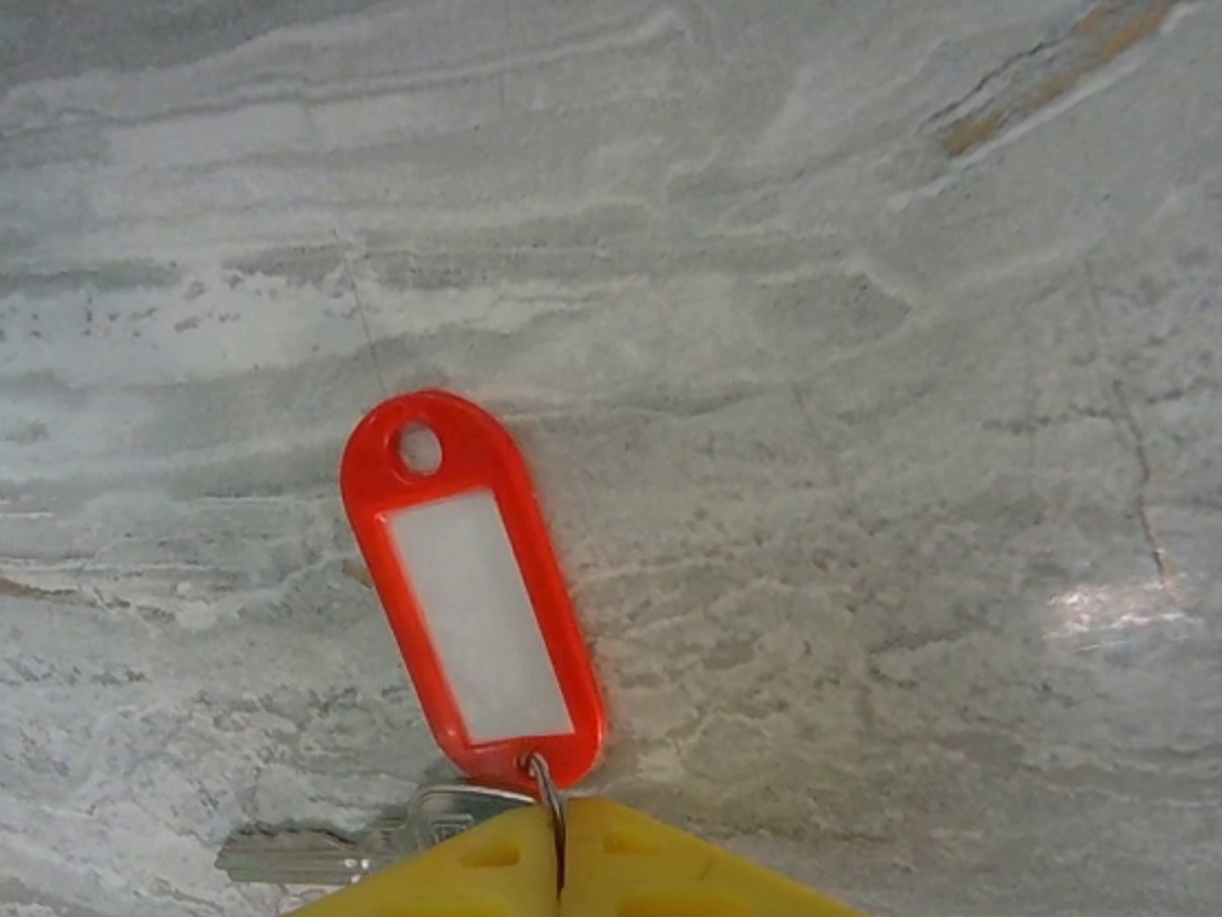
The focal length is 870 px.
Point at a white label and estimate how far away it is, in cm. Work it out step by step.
Location: (476, 591)
Edges: (437, 502), (518, 734)
Span in pixels = √((518 − 437)² + (734 − 502)²) = 246 px
Real span ≈ 2.9 cm
Distance = focal length × real span ÷ span in pixels = 870 × 2.9 ÷ 246 = 10.3 cm
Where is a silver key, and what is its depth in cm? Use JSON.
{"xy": [310, 847], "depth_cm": 11.8}
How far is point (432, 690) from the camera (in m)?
0.100
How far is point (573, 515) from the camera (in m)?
0.092
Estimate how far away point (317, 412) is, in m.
0.096
